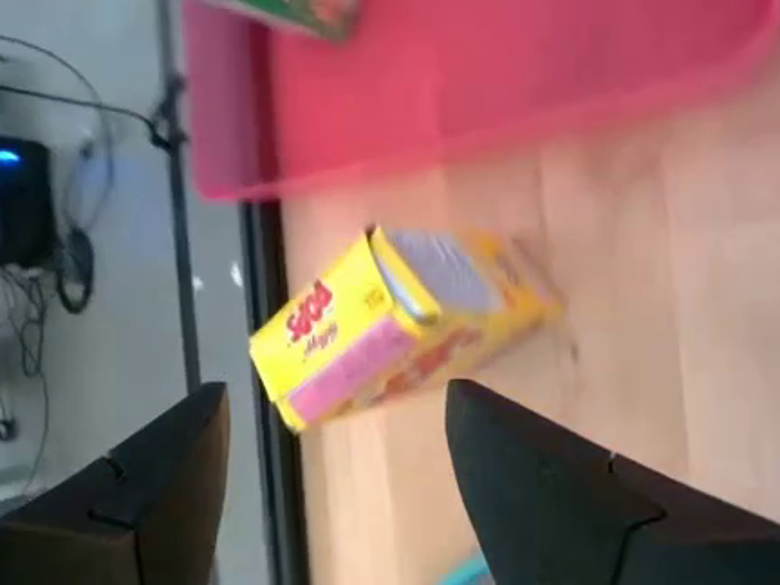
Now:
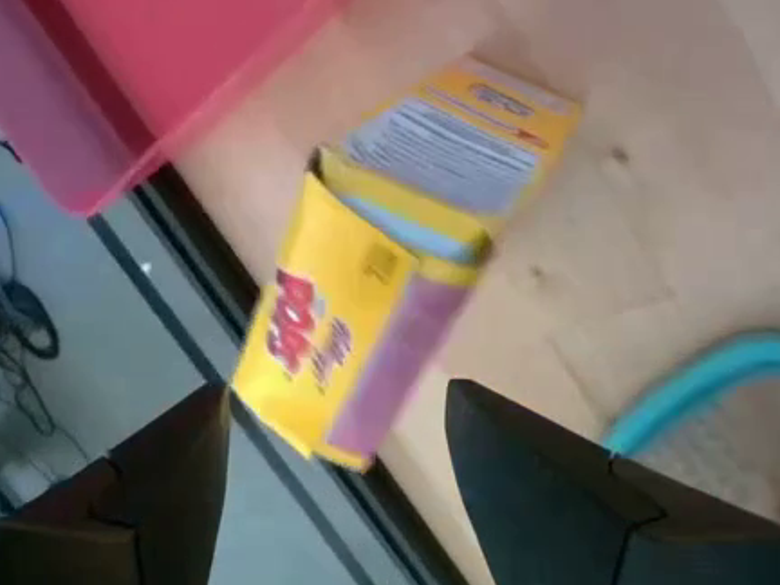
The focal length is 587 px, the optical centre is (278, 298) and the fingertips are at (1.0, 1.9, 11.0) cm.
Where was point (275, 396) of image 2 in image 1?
[274, 352]
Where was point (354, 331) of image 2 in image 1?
[340, 333]
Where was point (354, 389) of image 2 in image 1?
[322, 369]
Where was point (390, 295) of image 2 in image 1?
[370, 318]
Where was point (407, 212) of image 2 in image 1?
[403, 280]
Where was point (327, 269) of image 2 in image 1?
[345, 291]
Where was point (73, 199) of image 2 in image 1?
[207, 190]
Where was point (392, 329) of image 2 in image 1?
[362, 341]
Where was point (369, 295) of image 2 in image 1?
[359, 314]
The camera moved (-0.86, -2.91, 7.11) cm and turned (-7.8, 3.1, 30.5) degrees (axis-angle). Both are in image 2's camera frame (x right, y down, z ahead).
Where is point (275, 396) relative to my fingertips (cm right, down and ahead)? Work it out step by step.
Same point in image 1: (274, 352)
Lens distortion: small
Without the rotation = (274, 352) rotated by (7.8, -3.1, -30.5) degrees = (251, 278)
Shift in y = 278 − 396 = -118 px
Pixels from centre = 278 − 298 = -20 px
Depth = (focal length × move down − pixels from centre × move ahead) ÷ shift = (587 × (-2.91) − (-20) × 7.11) ÷ (-118) = (-1708.17 − (-142.2)) ÷ (-118) = -1565.97 ÷ (-118) = 13.3 cm
Right of the camera = (x − centre x) × depth ÷ focal length = (275 − 278) × 13.3 ÷ 587 = -0.1 cm
Down from the camera = (y − centre y) × depth ÷ focal length = (396 − 298) × 13.3 ÷ 587 = 2.2 cm
Offset = (right, down, depth) − fingertips = (-0.1, 2.2, 13.3) − (1.0, 1.9, 11.0) = (-1.1, 0.3, 2.3) cm
Between the fingers? no
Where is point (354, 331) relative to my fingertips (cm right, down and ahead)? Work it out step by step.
Same point in image 1: (340, 333)
Lens distortion: small
Without the rotation = (340, 333) rotated by (7.8, -3.1, -30.5) degrees = (298, 229)
Shift in y = 229 − 331 = -102 px
Pixels from centre = 229 − 298 = -69 px
Depth = (focal length × move down − pixels from centre × move ahead) ÷ shift = (587 × (-2.91) − (-69) × 7.11) ÷ (-102) = (-1708.17 − (-490.59)) ÷ (-102) = -1217.58 ÷ (-102) = 11.9 cm
Right of the camera = (x − centre x) × depth ÷ focal length = (354 − 278) × 11.9 ÷ 587 = 1.5 cm
Down from the camera = (y − centre y) × depth ÷ focal length = (331 − 298) × 11.9 ÷ 587 = 0.7 cm
Offset = (right, down, depth) − fingertips = (1.5, 0.7, 11.9) − (1.0, 1.9, 11.0) = (0.5, -1.2, 0.9) cm
Between the fingers? maybe
